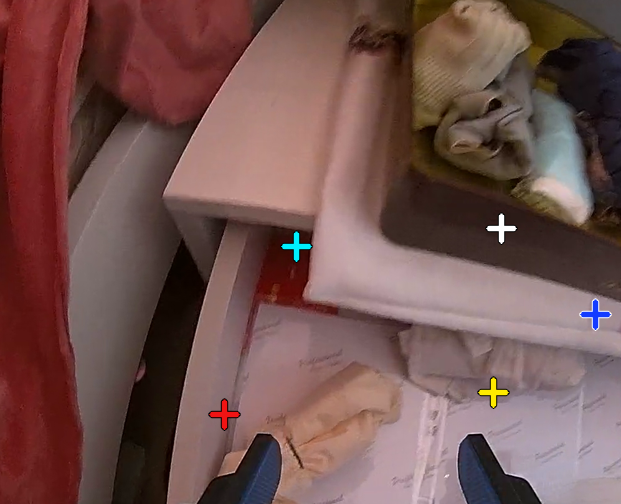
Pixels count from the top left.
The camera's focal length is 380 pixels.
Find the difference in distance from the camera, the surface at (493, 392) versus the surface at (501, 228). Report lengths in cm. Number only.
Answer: 10
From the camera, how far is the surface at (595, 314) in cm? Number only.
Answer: 18
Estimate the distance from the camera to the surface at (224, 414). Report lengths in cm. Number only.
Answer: 23
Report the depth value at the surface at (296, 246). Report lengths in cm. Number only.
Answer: 31
